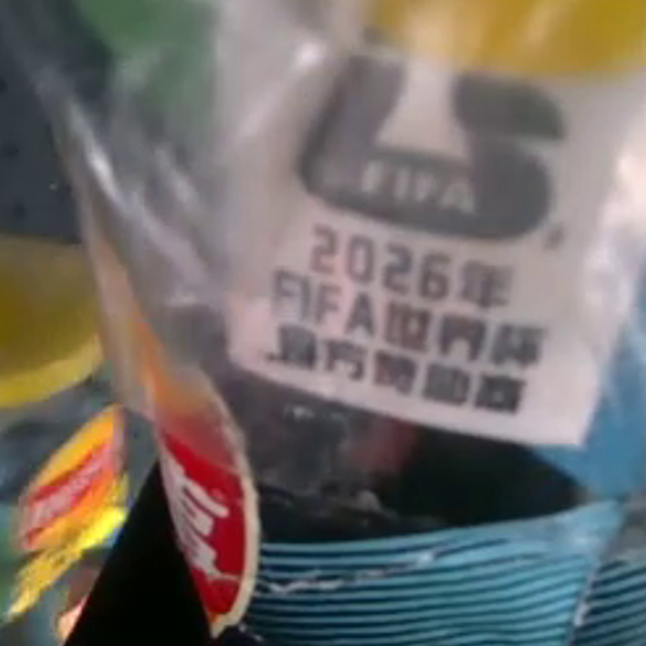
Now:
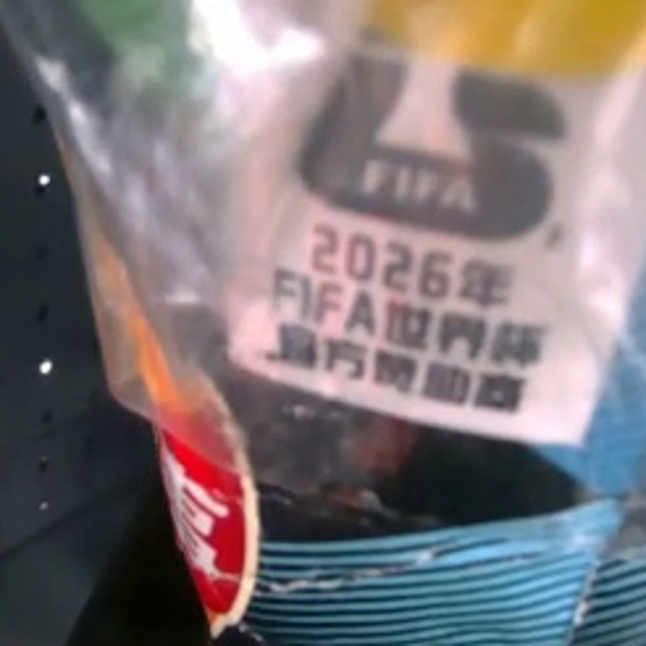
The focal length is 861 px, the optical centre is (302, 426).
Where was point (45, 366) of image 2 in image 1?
out of view
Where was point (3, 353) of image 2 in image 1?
out of view
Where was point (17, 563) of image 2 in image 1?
out of view
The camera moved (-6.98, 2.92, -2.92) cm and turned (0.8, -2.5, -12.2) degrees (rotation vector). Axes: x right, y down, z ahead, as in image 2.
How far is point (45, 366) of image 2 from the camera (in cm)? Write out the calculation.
Same point in image 1: out of view, so can't triangulate
Estimated depth ≈ 33.7 cm
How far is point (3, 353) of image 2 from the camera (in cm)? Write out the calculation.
Same point in image 1: out of view, so can't triangulate
Estimated depth ≈ 31.3 cm
